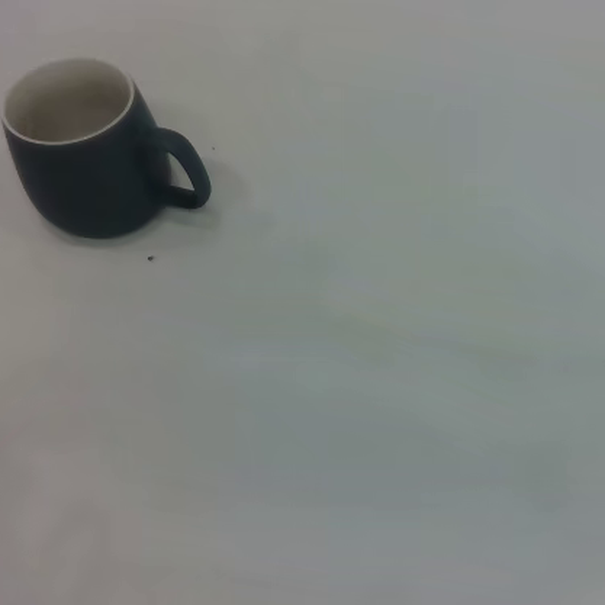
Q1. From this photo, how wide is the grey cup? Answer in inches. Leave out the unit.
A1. 3.5

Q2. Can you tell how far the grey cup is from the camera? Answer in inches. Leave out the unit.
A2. 20.2

